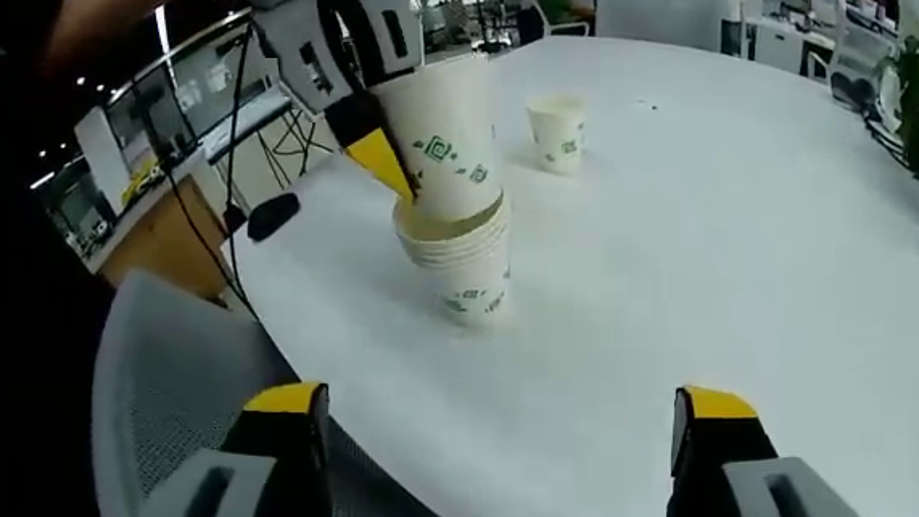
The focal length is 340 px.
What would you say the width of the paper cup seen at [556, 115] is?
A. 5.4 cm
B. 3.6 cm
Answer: A.
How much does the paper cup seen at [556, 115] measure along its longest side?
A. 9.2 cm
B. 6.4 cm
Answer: A.
